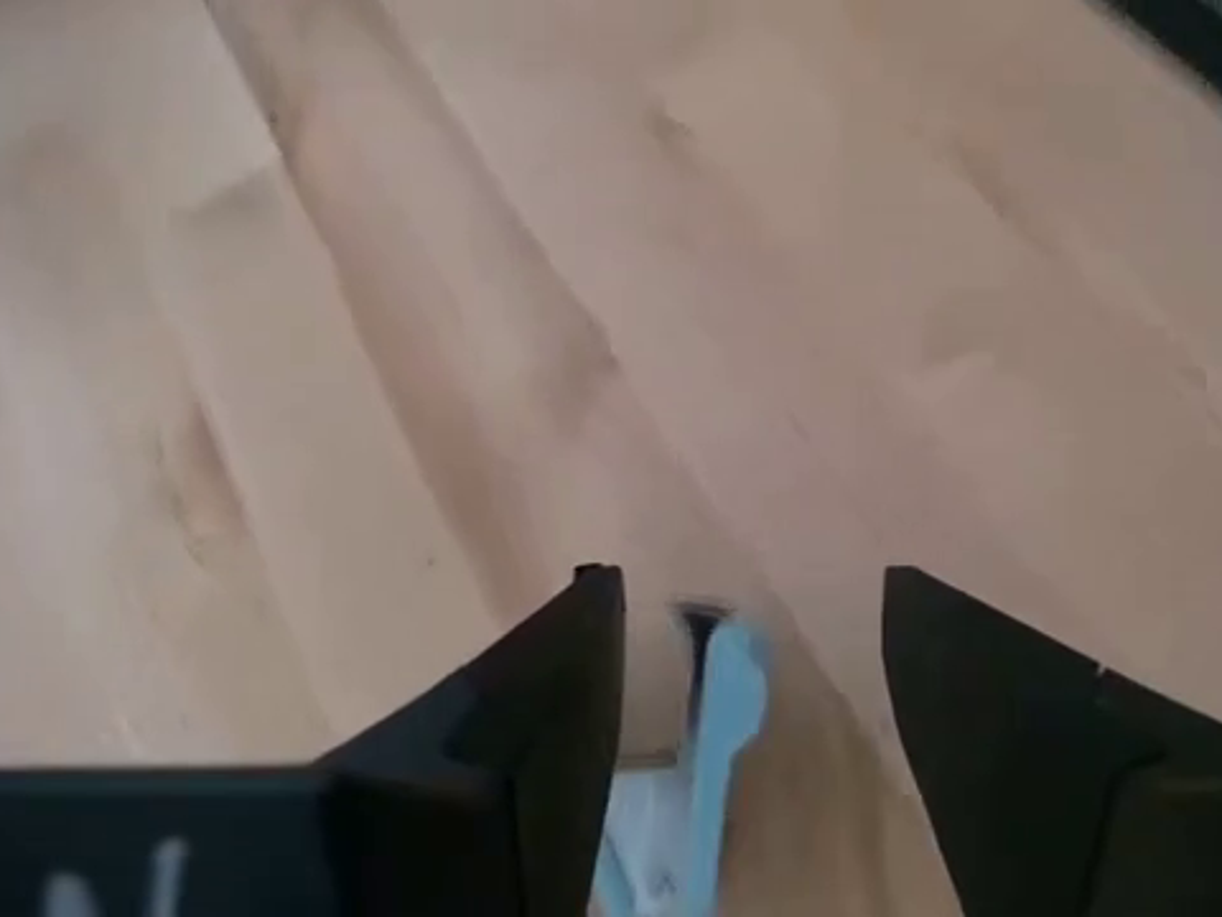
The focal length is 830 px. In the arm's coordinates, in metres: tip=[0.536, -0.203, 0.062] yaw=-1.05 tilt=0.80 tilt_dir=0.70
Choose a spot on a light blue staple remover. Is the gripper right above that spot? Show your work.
Light blue staple remover: at (724, 727)
Where the gripper would land: (790, 684)
Offset right in the picture ≈ -0.012 m
Offset up in the picture ≈ -0.008 m
Picture right, in the arm's axes = (cos(yaw), sin(yaw)) = (cos(-1.05), sin(-1.05)) = (0.498, -0.867)
Picture up, in the arm's axes = (-sin(yaw), cos(yaw)) = (0.867, 0.498)
Move = offset right · picture right + offset up · picture up = -0.012 · (0.498, -0.867) + (-0.008) · (0.867, 0.498) = (-0.013, 0.006) m
Goal = tip + move = (0.536, -0.203) + (-0.013, 0.006) = (0.523, -0.197) m
Length of the move = √((-0.013)² + 0.006²) = 0.014 m
Lined up (within 0.02 m)? 0.014 < 0.02, so yes
